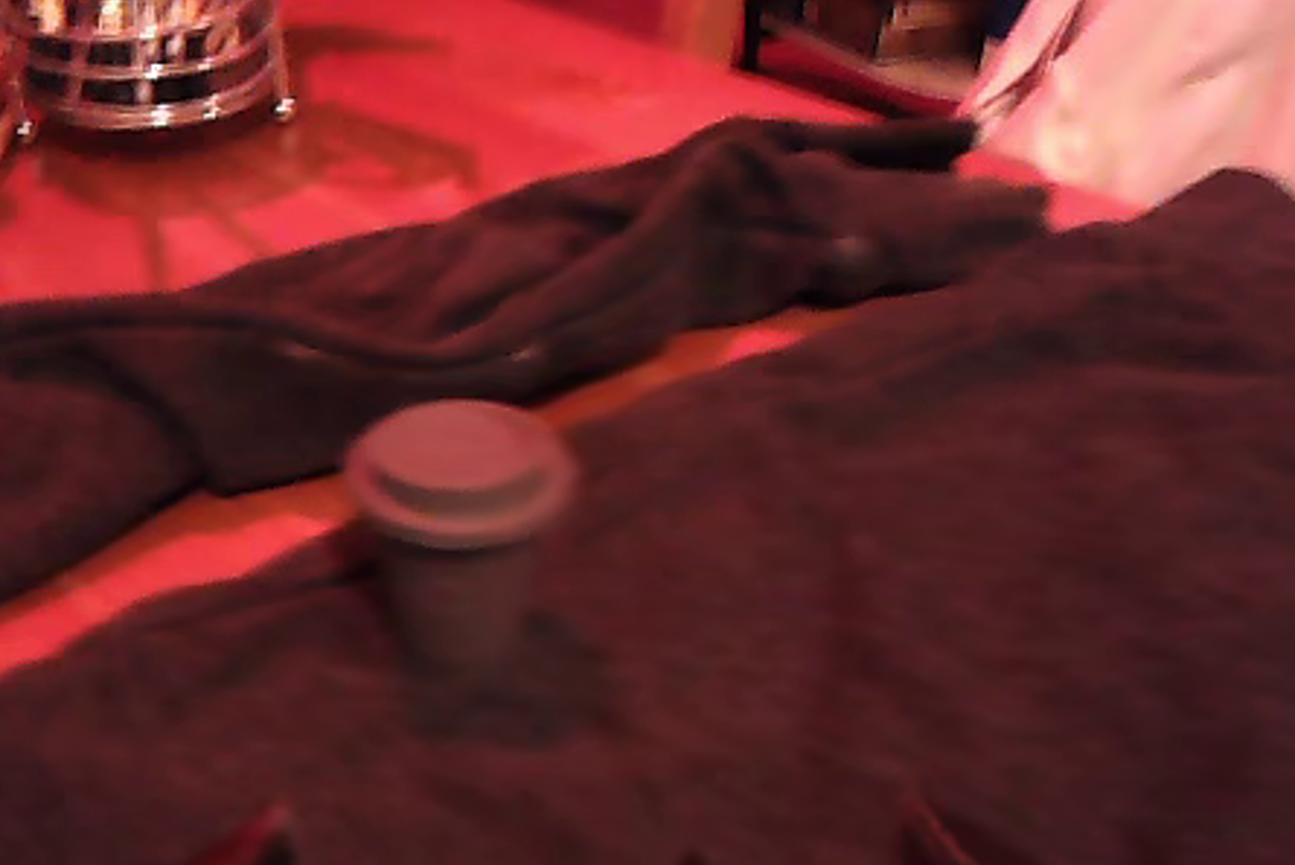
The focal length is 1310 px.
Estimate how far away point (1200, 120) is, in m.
0.506
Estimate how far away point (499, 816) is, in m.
0.198
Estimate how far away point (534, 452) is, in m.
0.210
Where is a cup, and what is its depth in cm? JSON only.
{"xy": [461, 484], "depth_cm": 20.1}
